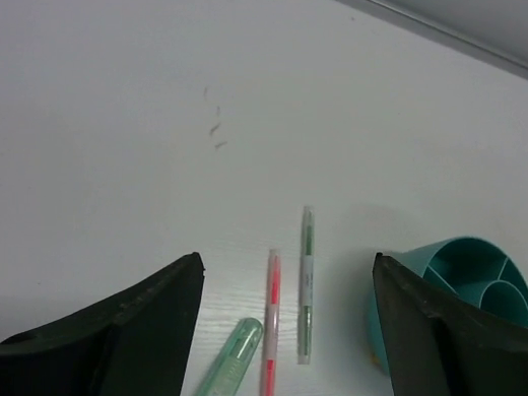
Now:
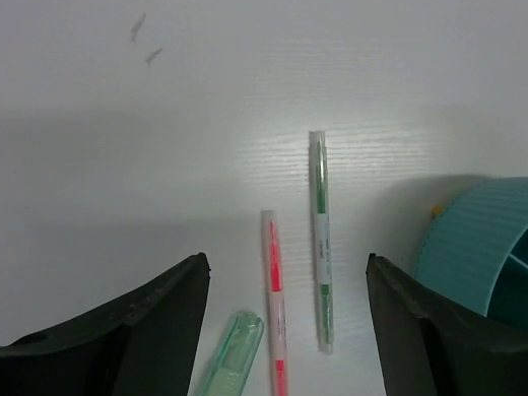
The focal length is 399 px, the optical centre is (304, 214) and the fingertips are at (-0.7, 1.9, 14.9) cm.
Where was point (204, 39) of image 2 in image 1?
[250, 142]
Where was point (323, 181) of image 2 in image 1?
[311, 235]
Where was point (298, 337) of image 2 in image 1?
[283, 348]
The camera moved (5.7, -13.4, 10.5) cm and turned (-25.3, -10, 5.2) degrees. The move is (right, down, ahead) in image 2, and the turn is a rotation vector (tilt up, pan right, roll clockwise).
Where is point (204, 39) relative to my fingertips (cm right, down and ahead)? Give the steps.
Match in image 1: (250, 142)
Lens distortion: small
Without the rotation = (250, 142) rotated by (25.3, 10, -5.2) degrees = (301, -65)
Disparity in y = -65 - 39 = -104 px
Pixels from centre = -65 - 214 = -279 px
Depth = (focal length * move down - pixels from centre * move ahead) / disparity = (399 * (-13.4) - (-279) * 10.5) / (-104) = (-5346.6 - (-2929.5)) / (-104) = -2417.1 / (-104) = 23.2 cm
Right of the camera = (x - centre x) * depth / focal length = (204 - 304) * 23.2 / 399 = -5.8 cm
Down from the camera = (y - centre y) * depth / focal length = (39 - 214) * 23.2 / 399 = -10.2 cm
From the fingertips = (right, down, depth) - fingertips = (-5.8, -10.2, 23.2) - (-0.7, 1.9, 14.9) = (-5.1, -12.1, 8.3) cm
Is that point where the fingertips would close? no
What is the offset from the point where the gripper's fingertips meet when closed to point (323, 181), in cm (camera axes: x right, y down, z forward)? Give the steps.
Match in image 1: (311, 235)
Lens distortion: small
Without the rotation = (311, 235) rotated by (25.3, 10, -5.2) degrees = (380, 44)
Disparity in y = 44 - 181 = -137 px
Pixels from centre = 44 - 214 = -170 px
Depth = (focal length * move down - pixels from centre * move ahead) / disparity = (399 * (-13.4) - (-170) * 10.5) / (-137) = (-5346.6 - (-1785)) / (-137) = -3561.6 / (-137) = 26.0 cm
Right of the camera = (x - centre x) * depth / focal length = (323 - 304) * 26.0 / 399 = 1.2 cm
Down from the camera = (y - centre y) * depth / focal length = (181 - 214) * 26.0 / 399 = -2.2 cm
From the fingertips = (right, down, depth) - fingertips = (1.2, -2.2, 26.0) - (-0.7, 1.9, 14.9) = (1.9, -4.1, 11.1) cm
Is that point where the fingertips would close? no
